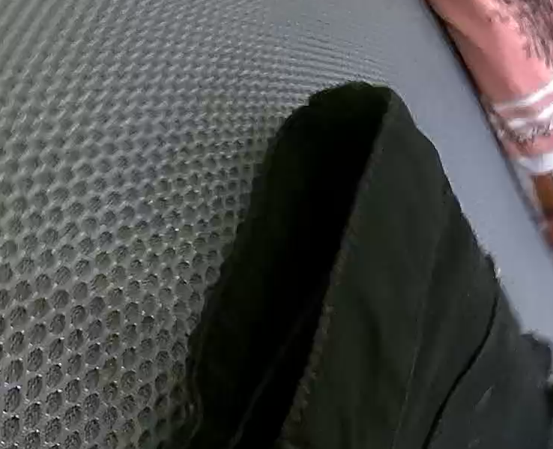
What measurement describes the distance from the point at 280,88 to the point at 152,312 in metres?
0.121

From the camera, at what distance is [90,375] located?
107 millimetres

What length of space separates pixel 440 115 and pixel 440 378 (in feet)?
0.880

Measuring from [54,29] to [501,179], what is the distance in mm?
460

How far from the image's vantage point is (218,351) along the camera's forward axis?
113 mm

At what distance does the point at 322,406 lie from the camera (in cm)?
10.0

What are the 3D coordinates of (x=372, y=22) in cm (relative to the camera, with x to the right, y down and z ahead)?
(6.1, -15.1, 31.4)

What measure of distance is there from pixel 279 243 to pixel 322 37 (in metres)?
0.162

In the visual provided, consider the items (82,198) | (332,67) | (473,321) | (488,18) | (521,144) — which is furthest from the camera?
(521,144)

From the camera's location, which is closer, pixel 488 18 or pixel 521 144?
pixel 488 18

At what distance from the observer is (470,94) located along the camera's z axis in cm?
46.6

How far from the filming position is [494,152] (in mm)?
472

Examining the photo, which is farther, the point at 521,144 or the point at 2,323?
the point at 521,144

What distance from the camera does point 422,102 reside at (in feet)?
1.112

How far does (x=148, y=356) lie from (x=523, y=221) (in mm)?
500

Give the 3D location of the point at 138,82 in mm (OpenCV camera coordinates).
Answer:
(-48, -49, 147)

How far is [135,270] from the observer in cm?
12.7

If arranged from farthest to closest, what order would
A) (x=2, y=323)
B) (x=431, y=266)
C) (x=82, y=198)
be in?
(x=431, y=266), (x=82, y=198), (x=2, y=323)

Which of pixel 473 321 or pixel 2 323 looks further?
pixel 473 321

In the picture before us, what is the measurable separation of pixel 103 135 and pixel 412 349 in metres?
0.113

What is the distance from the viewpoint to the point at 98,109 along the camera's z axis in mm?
132

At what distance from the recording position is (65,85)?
12.6 cm

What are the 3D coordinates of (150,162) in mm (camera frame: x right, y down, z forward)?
(-40, -21, 142)
